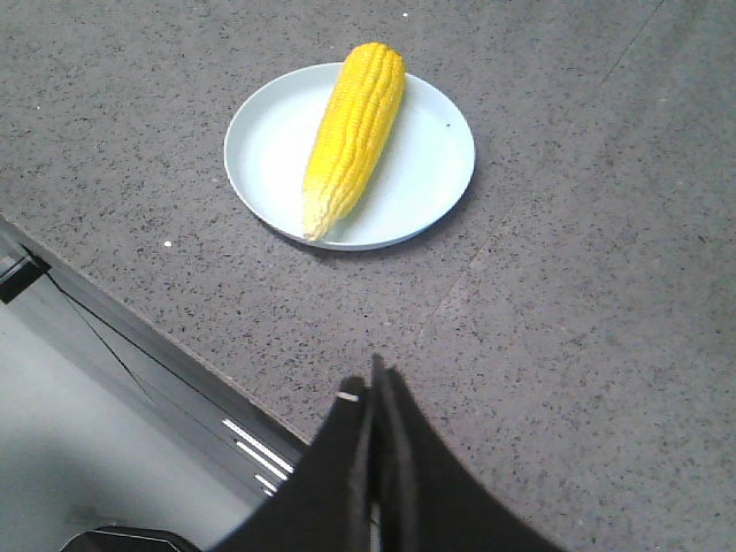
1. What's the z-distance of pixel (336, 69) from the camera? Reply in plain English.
It's roughly 466mm from the lens.
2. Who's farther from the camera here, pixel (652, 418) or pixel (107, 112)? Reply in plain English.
Pixel (107, 112) sits farther back.
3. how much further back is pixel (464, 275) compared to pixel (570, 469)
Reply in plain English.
68mm farther.
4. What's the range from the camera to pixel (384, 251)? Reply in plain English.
391mm from the camera.
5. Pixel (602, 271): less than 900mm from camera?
yes
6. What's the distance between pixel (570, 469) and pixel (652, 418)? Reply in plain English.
Looks like 61mm.
